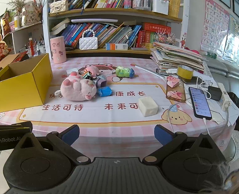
> Give the depth of the pink printed canister at (58,47) relative to the camera. Tell me briefly.
22 in.
> Pick the nearer of the yellow tape roll at (185,71) and the pink plush pig at (78,89). Tell me briefly.
Looks like the pink plush pig.
> How far is the yellow tape roll at (185,71) to the pink plush pig at (78,89)? Tell me briefly.
Close to 19 in.
> Tell me the distance from the viewpoint to the open yellow cardboard box at (22,88). Tell me briefly.
Roughly 10 in from the viewpoint.
